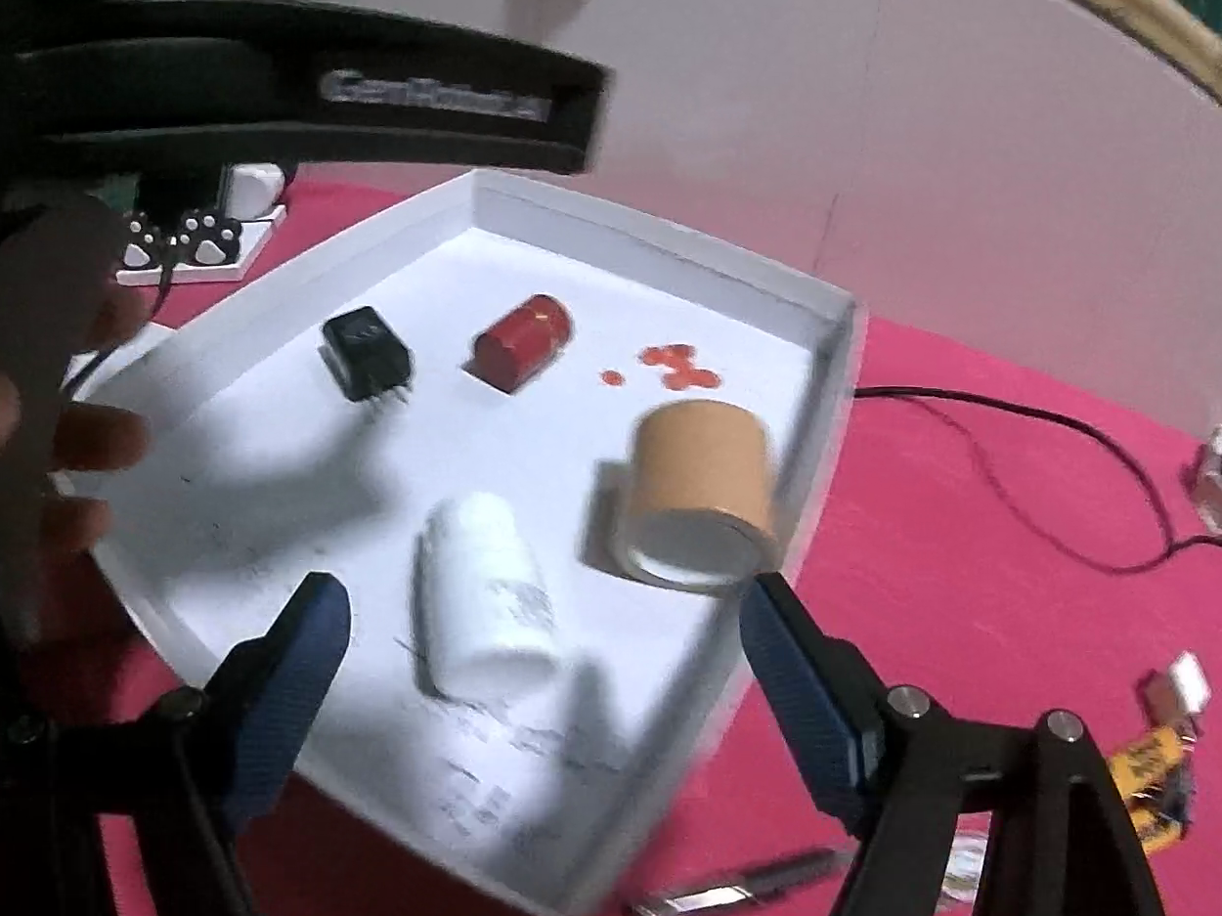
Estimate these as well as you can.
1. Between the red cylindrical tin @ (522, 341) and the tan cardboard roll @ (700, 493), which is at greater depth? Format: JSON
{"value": "red cylindrical tin"}
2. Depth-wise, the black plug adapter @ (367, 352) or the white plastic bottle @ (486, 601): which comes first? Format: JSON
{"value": "white plastic bottle"}
